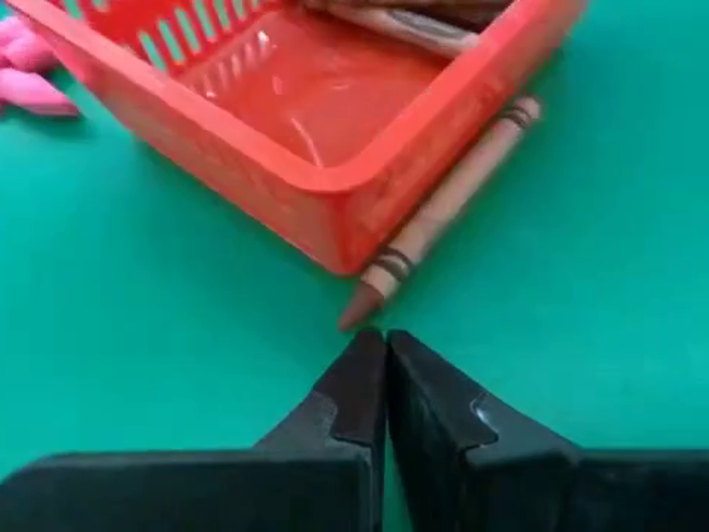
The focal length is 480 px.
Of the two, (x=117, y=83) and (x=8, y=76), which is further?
(x=8, y=76)

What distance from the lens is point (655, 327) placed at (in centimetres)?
12.0

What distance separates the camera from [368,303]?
11.5cm

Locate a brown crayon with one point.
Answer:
(451, 207)

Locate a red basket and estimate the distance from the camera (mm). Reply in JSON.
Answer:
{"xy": [293, 126], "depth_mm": 144}

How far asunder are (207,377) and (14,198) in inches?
3.27

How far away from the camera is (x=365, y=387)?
7.6cm

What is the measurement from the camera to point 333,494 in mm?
36

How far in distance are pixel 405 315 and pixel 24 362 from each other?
0.311ft

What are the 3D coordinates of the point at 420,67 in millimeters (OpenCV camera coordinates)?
(21, -64, 155)

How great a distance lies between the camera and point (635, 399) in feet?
0.367

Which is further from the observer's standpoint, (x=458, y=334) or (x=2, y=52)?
(x=2, y=52)

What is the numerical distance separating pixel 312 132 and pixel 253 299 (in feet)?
0.177

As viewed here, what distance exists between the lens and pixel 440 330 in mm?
119

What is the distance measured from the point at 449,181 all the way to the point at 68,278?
0.105 m

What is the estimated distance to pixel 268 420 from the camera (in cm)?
11.0

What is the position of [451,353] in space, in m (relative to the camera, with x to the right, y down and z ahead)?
(0.023, 0.021, 0.116)

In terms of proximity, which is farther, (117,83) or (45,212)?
(45,212)

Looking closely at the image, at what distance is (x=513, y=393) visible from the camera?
112mm
